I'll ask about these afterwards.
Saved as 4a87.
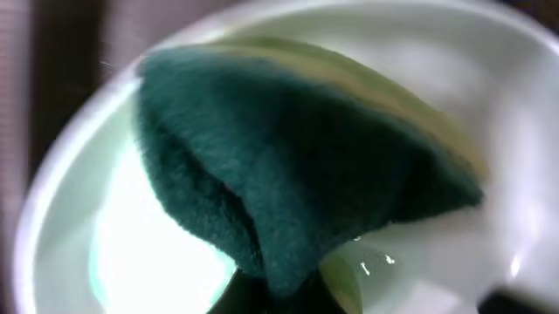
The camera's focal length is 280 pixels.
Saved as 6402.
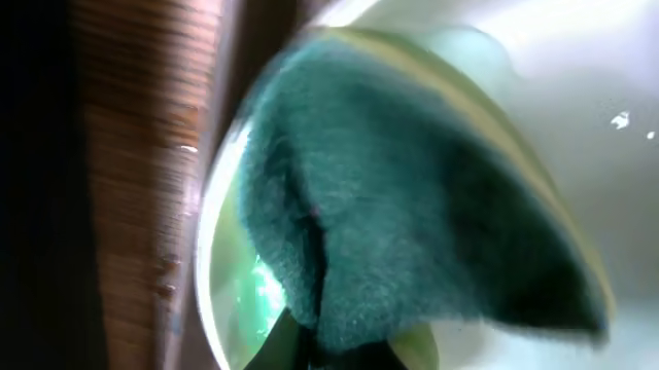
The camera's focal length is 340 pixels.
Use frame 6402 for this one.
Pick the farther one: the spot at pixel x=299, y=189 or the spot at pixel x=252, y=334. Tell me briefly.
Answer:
The spot at pixel x=252, y=334 is the farther one.
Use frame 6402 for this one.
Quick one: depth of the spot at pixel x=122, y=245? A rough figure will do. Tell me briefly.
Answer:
Somewhere near 11 centimeters.
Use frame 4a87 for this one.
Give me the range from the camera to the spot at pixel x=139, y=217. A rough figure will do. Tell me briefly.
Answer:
That's 9 centimeters.
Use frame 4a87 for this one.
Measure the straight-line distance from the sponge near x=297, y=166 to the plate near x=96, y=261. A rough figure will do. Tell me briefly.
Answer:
About 8 centimeters apart.
